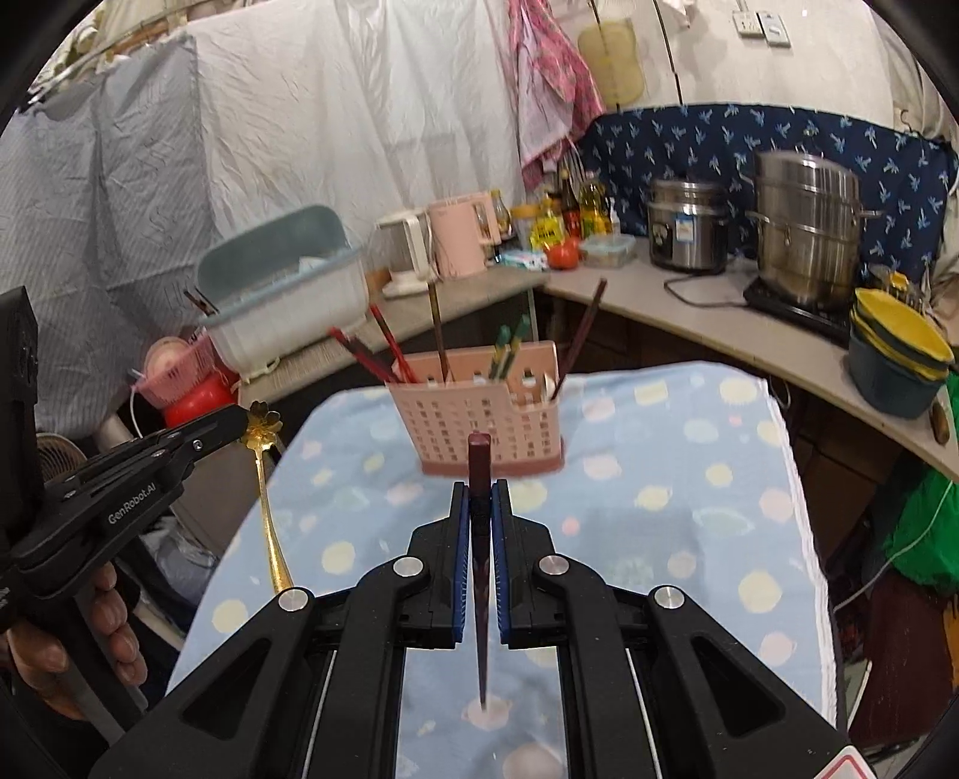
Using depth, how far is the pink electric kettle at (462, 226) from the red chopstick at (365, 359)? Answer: Approximately 0.733 meters.
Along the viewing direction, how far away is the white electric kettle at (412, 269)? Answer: The white electric kettle at (412, 269) sits about 0.974 meters away.
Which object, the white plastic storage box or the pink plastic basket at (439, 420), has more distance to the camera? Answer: The farther one is the white plastic storage box.
